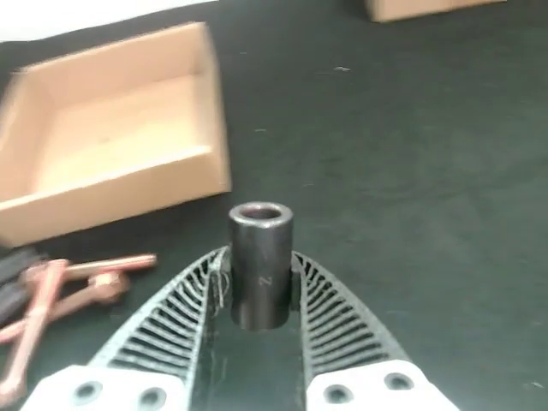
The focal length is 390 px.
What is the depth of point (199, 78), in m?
0.36
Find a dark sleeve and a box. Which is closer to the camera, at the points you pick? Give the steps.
Dark sleeve: pixel (262, 247), depth ≈ 11.3 cm
Box: pixel (110, 145), depth ≈ 33.3 cm
Compare the depths: 11.3 < 33.3
Answer: dark sleeve
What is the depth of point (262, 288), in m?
0.12
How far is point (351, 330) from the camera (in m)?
0.10
